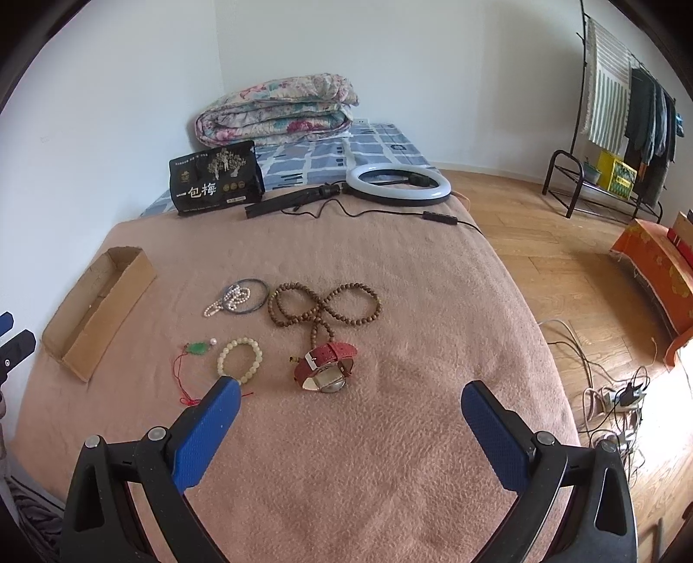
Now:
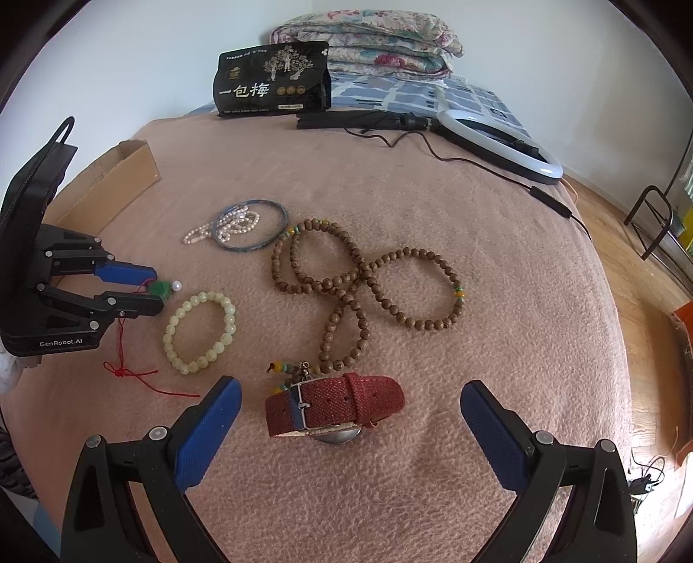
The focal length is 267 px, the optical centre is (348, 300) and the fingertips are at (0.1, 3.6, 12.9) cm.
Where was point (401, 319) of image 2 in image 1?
[348, 322]
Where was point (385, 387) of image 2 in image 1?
[346, 346]
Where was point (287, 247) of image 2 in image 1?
[275, 303]
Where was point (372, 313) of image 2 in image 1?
[332, 324]
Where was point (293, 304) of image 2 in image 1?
[289, 331]
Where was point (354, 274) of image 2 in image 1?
[317, 307]
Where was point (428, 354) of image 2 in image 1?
[368, 335]
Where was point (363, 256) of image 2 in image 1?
[319, 296]
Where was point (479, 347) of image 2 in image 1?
[396, 324]
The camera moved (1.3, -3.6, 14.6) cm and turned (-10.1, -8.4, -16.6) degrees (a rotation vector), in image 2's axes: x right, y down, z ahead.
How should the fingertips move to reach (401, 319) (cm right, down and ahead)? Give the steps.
Match in image 1: (348, 322)
Lens distortion: small
With the camera's turn undone = (348, 322) rotated by (10.1, 8.4, 16.6) degrees = (387, 280)
Disparity in y = 280 - 319 = -39 px
Pixels from centre = 280 - 300 = -20 px
Depth = (focal length · move down - pixels from centre · move ahead) / disparity = (267 · (-3.6) - (-20) · 14.6) / (-39) = (-961.2 - (-292)) / (-39) = -669.2 / (-39) = 17.2 cm
Right of the camera = (x - centre x) · depth / focal length = (401 - 348) · 17.2 / 267 = 3.4 cm
Down from the camera = (y - centre y) · depth / focal length = (319 - 300) · 17.2 / 267 = 1.2 cm
Offset = (right, down, depth) - fingertips = (3.4, 1.2, 17.2) - (0.1, 3.6, 12.9) = (3.3, -2.4, 4.3) cm
If I closed now, would that point be between the fingertips? no
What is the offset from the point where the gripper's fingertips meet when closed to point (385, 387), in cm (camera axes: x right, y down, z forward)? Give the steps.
Match in image 1: (346, 346)
Lens distortion: small
With the camera's turn undone = (346, 346) rotated by (10.1, 8.4, 16.6) degrees = (378, 302)
Disparity in y = 302 - 387 = -85 px
Pixels from centre = 302 - 300 = 2 px
Depth = (focal length · move down - pixels from centre · move ahead) / disparity = (267 · (-3.6) - 2 · 14.6) / (-85) = (-961.2 - 29.2) / (-85) = -990.4 / (-85) = 11.7 cm
Right of the camera ≈ 1.7 cm
Down from the camera ≈ 4.0 cm
Offset = (right, down, depth) - fingertips = (1.7, 4.0, 11.7) - (0.1, 3.6, 12.9) = (1.6, 0.4, -1.2) cm
If I closed now, would that point be between the fingertips? yes
